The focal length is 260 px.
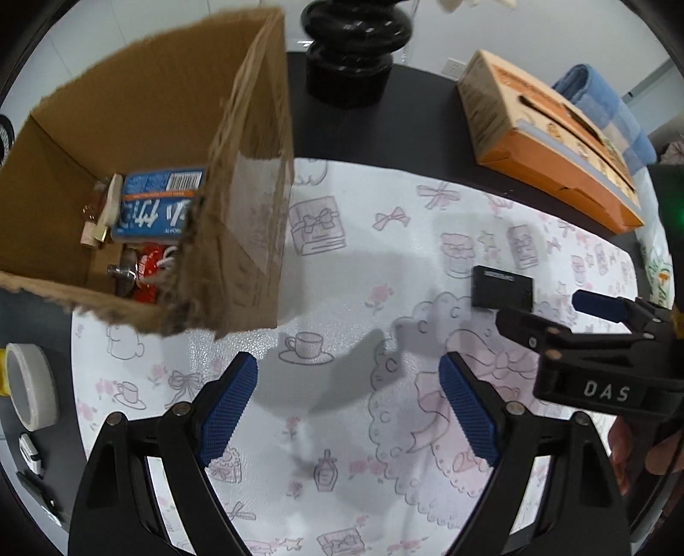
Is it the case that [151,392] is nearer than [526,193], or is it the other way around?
[151,392]

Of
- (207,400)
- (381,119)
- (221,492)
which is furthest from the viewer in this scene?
(381,119)

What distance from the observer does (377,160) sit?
0.197m

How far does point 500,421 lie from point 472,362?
0.416ft

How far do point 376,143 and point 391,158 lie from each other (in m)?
0.019

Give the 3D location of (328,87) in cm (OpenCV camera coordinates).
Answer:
(-1.6, -17.2, 18.3)

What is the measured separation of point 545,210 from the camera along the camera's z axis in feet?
0.718

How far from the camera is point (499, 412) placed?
0.225 ft

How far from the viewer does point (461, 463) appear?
0.166 m

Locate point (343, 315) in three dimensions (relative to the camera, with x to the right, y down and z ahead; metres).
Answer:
(-0.002, 0.021, 0.174)

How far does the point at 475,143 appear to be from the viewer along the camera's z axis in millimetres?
209

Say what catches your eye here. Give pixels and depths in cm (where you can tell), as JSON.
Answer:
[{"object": "brown cardboard box", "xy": [252, 180]}, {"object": "blue towel", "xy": [598, 107]}, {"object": "tape roll", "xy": [30, 391]}, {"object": "blue packet", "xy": [158, 205], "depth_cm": 13.4}, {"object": "black vase", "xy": [354, 51]}]

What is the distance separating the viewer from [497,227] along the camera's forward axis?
20.3 cm

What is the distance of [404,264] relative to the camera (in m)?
0.185

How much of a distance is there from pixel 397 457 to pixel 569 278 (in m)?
0.251

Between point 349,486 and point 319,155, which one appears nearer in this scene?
point 349,486

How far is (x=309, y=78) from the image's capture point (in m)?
0.190

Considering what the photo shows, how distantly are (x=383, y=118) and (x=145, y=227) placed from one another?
0.705ft
